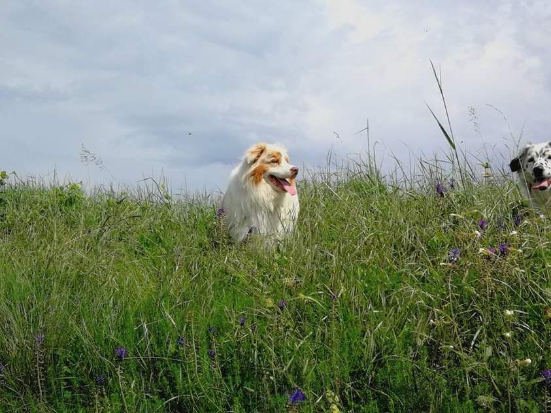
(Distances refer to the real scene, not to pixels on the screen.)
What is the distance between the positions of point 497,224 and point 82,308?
3060 mm

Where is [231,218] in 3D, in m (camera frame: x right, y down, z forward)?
(-0.49, 0.13, 6.43)

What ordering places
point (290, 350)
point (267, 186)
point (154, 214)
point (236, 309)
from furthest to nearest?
1. point (154, 214)
2. point (267, 186)
3. point (236, 309)
4. point (290, 350)

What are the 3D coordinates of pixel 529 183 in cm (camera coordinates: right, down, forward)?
(260, -23, 602)

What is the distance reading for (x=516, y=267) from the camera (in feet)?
11.3

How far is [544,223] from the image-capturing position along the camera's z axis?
4551 millimetres

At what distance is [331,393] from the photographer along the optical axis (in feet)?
8.94

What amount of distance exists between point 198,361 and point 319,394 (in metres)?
0.70

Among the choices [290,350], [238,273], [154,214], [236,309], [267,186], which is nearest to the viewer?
[290,350]

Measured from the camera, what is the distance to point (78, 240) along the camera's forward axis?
5.66 meters

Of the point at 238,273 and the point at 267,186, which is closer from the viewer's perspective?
the point at 238,273

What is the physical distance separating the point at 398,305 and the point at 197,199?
14.6 ft

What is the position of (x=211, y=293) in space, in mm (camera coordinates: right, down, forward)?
(-442, 603, 4062)

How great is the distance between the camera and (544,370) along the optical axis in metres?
3.07

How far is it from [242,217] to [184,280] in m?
1.90

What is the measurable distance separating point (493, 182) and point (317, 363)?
3.51 m

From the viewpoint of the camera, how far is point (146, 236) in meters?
6.61

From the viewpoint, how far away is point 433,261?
4.36m

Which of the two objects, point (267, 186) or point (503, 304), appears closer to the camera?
point (503, 304)

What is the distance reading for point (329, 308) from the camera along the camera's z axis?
3.77 meters

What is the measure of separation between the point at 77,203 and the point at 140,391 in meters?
5.06

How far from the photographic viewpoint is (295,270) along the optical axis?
430cm
